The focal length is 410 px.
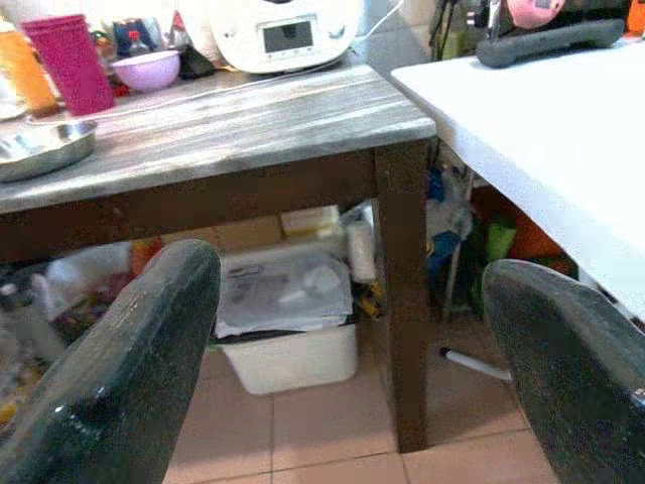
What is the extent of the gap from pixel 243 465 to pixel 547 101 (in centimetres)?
89.5

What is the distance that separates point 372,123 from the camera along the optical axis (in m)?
0.462

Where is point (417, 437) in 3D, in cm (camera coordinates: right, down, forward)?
(18.8, 40.5, 82.5)

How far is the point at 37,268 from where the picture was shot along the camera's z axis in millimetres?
1105

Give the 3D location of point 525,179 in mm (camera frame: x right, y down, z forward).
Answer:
(165, -49, 335)

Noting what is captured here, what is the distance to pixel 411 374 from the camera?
714mm

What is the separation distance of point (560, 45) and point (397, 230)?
389mm

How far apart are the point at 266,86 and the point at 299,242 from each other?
1.390 feet

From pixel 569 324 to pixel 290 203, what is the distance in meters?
0.448

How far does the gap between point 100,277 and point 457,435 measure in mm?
1019

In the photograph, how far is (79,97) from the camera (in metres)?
0.747

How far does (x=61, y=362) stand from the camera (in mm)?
60

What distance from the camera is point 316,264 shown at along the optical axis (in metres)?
0.989

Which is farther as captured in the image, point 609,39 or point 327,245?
point 327,245

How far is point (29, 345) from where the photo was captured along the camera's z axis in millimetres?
1061

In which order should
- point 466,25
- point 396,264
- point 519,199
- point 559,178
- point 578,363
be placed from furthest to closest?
point 466,25
point 396,264
point 519,199
point 559,178
point 578,363

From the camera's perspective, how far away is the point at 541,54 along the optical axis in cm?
63.4

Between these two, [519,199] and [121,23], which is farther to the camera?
[121,23]

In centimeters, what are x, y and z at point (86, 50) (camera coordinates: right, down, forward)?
(-42.8, -33.5, 72.3)

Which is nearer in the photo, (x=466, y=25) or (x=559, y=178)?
(x=559, y=178)

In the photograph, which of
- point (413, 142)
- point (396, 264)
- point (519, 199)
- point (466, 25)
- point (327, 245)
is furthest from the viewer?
point (327, 245)

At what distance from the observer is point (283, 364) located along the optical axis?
0.962 metres

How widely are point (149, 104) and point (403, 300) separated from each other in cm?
57.9
